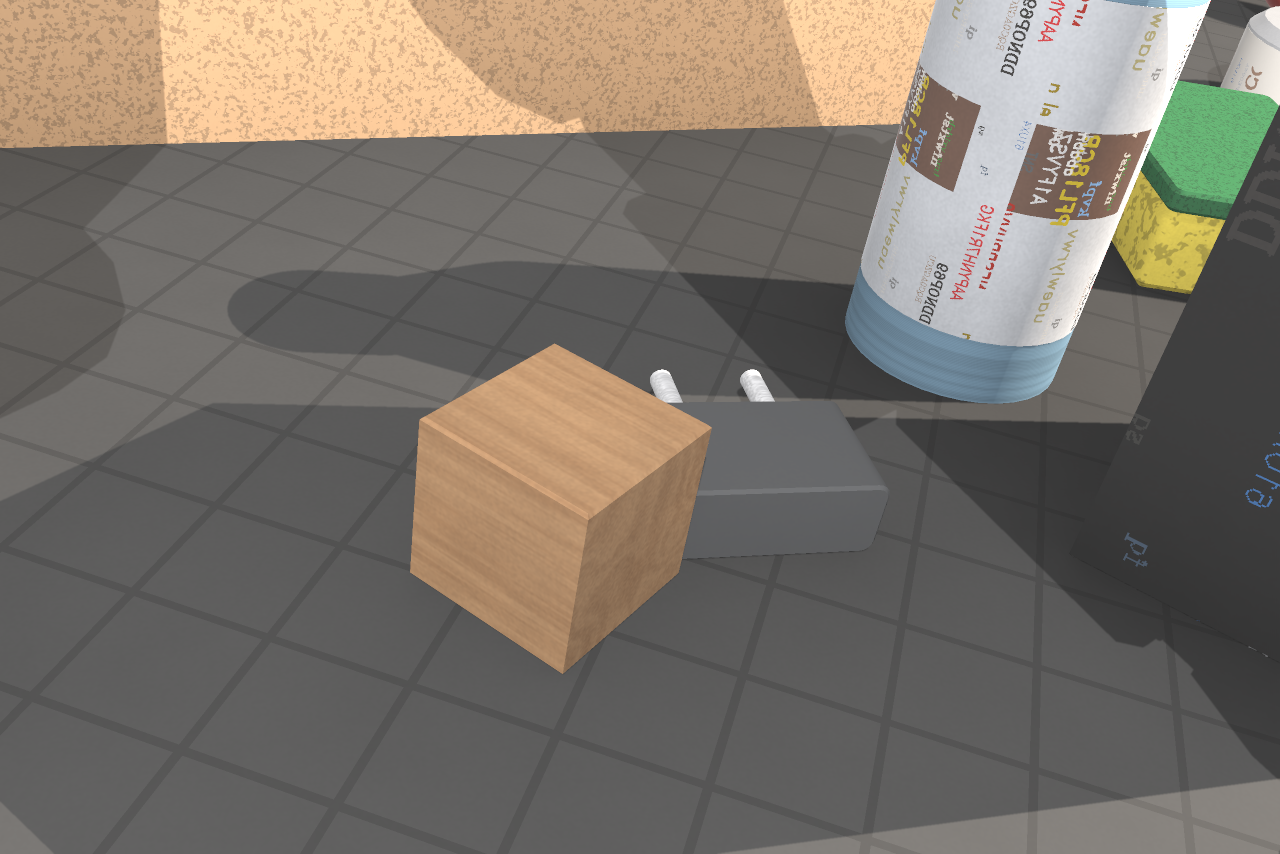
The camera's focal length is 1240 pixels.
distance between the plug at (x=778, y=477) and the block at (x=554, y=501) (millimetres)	53
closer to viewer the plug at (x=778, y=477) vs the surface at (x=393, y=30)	plug at (x=778, y=477)
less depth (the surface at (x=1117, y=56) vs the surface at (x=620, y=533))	surface at (x=620, y=533)
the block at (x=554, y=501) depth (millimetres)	173
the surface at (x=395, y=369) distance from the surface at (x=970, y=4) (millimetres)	132
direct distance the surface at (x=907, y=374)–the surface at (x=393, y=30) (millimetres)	160
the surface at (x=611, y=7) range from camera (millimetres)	341
